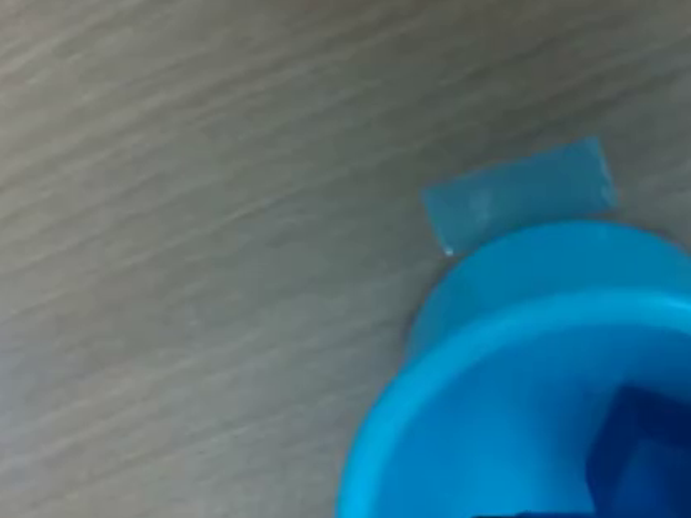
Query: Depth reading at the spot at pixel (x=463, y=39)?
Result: roughly 0.231m
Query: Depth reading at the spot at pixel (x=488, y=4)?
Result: roughly 0.227m
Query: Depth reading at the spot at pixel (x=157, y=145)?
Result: roughly 0.248m
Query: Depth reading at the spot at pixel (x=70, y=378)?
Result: roughly 0.272m
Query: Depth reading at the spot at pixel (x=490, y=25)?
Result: roughly 0.229m
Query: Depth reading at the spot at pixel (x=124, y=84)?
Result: roughly 0.244m
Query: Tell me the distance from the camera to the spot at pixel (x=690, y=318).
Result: roughly 0.168m
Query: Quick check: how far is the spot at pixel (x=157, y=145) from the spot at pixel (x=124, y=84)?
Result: roughly 0.016m
